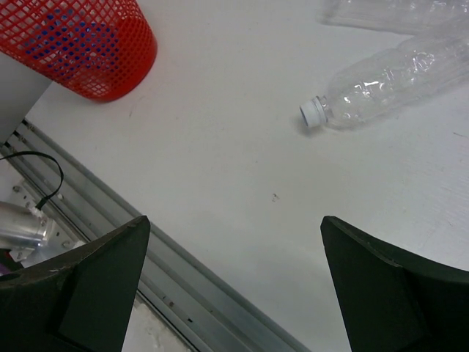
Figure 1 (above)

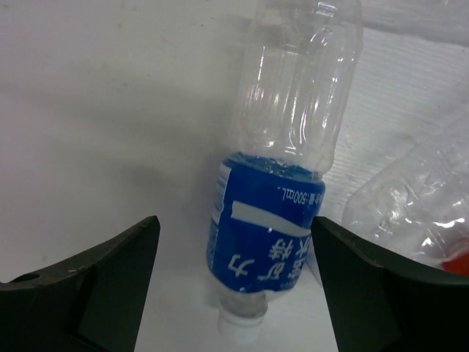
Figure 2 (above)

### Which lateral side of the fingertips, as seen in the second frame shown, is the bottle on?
Right

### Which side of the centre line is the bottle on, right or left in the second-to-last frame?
Right

